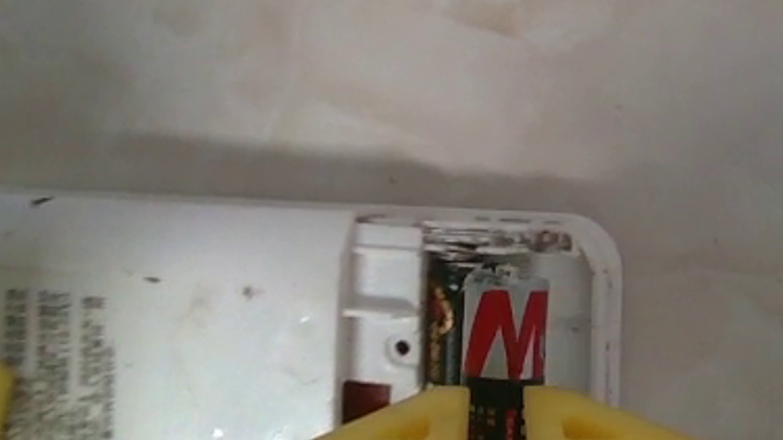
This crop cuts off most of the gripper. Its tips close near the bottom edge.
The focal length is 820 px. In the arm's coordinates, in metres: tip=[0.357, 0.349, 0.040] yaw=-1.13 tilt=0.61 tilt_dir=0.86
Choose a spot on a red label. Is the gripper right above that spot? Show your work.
Red label: pixel (507, 338)
Where the gripper would land: (547, 379)
Gap right in the image: about 0.001 m
Gap up in the image: about 0.009 m
Image right, in the arm's axes = (cos(yaw), sin(yaw)) = (cos(-1.13), sin(-1.13)) = (0.427, -0.904)
Image up, in the arm's axes = (-sin(yaw), cos(yaw)) = (0.904, 0.427)
Move = gap right * image right + gap up * image up = 0.001 * (0.427, -0.904) + 0.009 * (0.904, 0.427) = (0.009, 0.003) m
Target = tip + move = (0.357, 0.349) + (0.009, 0.003) = (0.366, 0.352) m
Distance to move = sqrt(0.009^2 + 0.003^2) = 0.009 m
Lined up (within 0.02 m)? 0.009 < 0.02, so yes
